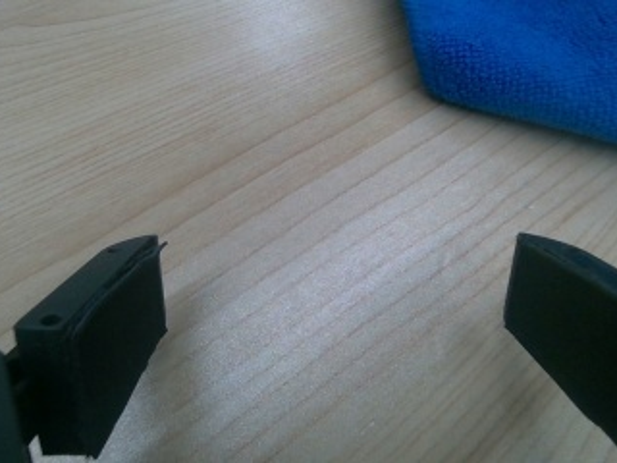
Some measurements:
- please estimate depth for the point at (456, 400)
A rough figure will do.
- 10 centimeters
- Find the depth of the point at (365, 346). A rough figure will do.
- 11 centimeters
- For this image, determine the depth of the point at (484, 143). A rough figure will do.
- 14 centimeters
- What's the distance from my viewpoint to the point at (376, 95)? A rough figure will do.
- 15 centimeters
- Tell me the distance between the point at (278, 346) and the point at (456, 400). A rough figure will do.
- 4 centimeters
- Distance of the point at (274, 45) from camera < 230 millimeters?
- yes
